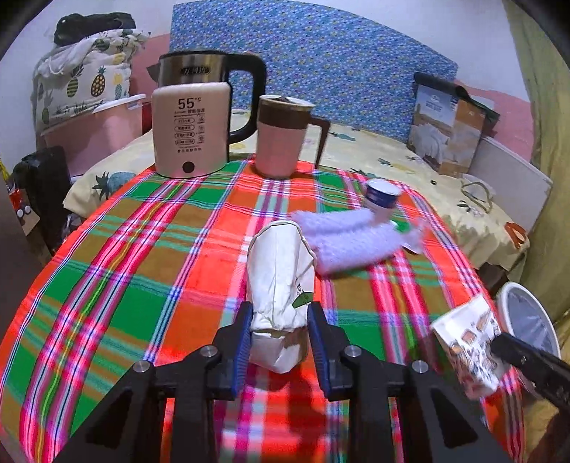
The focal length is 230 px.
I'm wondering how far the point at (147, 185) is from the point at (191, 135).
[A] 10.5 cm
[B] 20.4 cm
A
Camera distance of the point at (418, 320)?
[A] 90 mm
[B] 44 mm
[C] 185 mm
C
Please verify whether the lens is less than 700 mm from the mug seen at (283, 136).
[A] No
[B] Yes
B
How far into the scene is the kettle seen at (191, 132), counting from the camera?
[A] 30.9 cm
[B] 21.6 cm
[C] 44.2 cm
A
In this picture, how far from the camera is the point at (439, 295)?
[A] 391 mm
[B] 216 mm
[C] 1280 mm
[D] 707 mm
B
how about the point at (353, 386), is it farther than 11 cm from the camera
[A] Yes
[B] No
B
